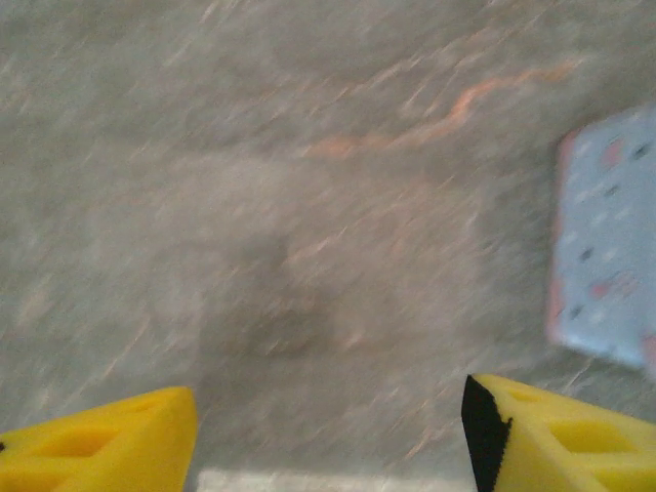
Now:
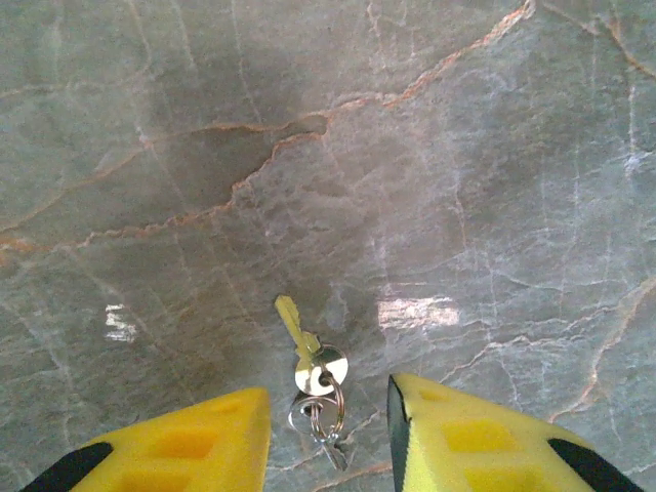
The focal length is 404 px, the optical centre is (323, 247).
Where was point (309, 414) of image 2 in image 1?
out of view
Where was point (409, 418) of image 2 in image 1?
on the gripper
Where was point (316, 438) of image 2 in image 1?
out of view
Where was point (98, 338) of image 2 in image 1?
out of view
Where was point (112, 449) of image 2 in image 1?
on the gripper
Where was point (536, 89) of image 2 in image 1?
[431, 473]
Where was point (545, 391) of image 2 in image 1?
out of view
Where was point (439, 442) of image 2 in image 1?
on the gripper
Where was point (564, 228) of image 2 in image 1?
out of view
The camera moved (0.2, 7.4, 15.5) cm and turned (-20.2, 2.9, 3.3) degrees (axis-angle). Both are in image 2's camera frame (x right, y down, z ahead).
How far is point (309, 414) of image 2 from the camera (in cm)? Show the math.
Same point in image 1: out of view, so can't triangulate
Depth by eye ≈ 10.9 cm
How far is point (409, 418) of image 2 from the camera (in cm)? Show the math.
Same point in image 1: it moves with the camera, so can't triangulate
Depth by eye ≈ 7.1 cm
